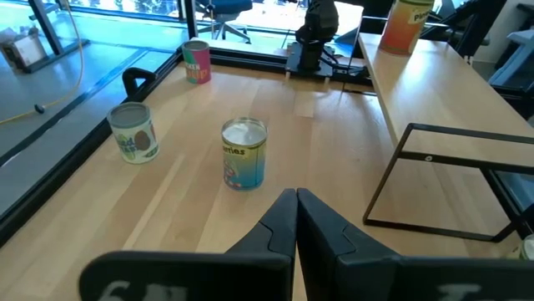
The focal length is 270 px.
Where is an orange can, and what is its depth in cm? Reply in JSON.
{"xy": [409, 33], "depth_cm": 50.8}
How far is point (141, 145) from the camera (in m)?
0.45
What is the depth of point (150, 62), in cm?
273.0
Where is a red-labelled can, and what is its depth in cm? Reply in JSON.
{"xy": [195, 48], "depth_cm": 64.2}
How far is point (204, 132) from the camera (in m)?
0.54
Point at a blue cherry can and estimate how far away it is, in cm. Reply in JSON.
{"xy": [244, 132], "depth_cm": 39.6}
